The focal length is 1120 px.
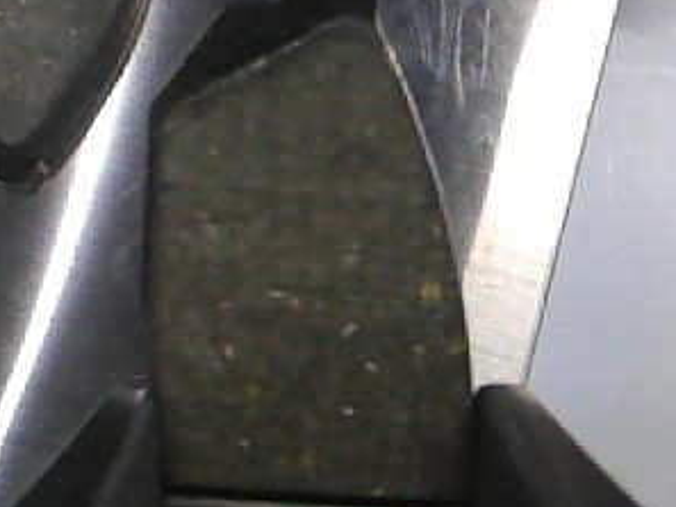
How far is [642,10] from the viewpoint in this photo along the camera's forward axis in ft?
3.816

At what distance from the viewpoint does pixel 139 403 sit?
118 millimetres

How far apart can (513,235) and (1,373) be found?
0.119 m

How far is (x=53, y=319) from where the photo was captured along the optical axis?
258mm

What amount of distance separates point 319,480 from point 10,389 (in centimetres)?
15.2

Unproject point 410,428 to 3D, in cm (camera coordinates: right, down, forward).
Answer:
(0.8, 1.9, 12.2)

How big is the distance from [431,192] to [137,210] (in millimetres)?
152

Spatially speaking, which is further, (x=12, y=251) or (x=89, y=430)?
(x=12, y=251)

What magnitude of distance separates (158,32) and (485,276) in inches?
3.80

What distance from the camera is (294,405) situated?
0.121 m

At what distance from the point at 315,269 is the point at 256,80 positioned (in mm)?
21

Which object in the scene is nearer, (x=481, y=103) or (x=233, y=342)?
(x=233, y=342)

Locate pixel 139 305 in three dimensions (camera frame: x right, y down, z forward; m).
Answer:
(-0.045, 0.012, 0.258)

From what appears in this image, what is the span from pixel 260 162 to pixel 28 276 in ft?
0.516

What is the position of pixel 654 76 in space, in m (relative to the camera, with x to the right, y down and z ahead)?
(0.322, -0.181, 1.154)

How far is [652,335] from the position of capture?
1.112 m

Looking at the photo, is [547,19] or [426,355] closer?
[426,355]

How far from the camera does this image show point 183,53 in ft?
0.879

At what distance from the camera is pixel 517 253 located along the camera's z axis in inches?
9.91

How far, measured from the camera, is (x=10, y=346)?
0.258 metres

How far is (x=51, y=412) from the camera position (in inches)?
10.07
